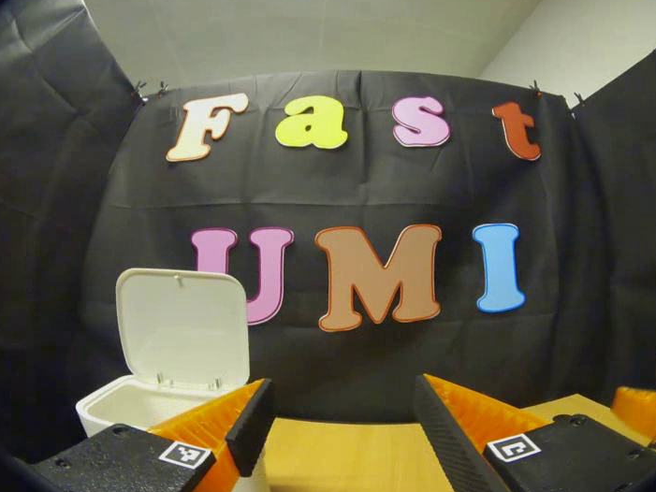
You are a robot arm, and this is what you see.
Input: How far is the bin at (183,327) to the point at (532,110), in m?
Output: They're about 1.207 metres apart.
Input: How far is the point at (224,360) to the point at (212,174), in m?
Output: They're about 0.676 metres apart.
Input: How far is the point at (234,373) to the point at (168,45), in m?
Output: They're about 2.206 metres apart.
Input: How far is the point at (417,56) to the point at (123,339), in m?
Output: They're about 2.136 metres apart.
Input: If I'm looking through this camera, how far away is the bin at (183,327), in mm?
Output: It's 360 millimetres away.
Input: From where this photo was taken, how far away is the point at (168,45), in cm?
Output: 133.9 centimetres.
